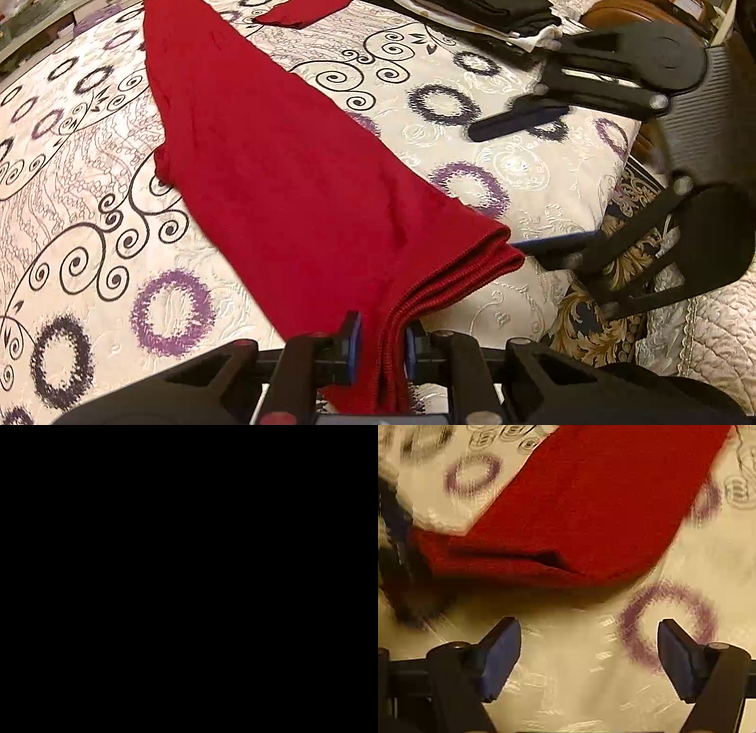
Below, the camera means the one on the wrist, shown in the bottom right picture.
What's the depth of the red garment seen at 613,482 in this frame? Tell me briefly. The range from the camera to the red garment seen at 613,482 is 11.3 in.
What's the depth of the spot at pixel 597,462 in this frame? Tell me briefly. The range from the camera to the spot at pixel 597,462 is 11.9 in.
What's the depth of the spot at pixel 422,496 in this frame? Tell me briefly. The range from the camera to the spot at pixel 422,496 is 12.8 in.
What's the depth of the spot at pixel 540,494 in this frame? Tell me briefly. The range from the camera to the spot at pixel 540,494 is 11.5 in.
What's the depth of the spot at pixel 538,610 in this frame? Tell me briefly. The range from the camera to the spot at pixel 538,610 is 9.5 in.
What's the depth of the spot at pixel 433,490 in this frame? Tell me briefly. The range from the camera to the spot at pixel 433,490 is 12.9 in.
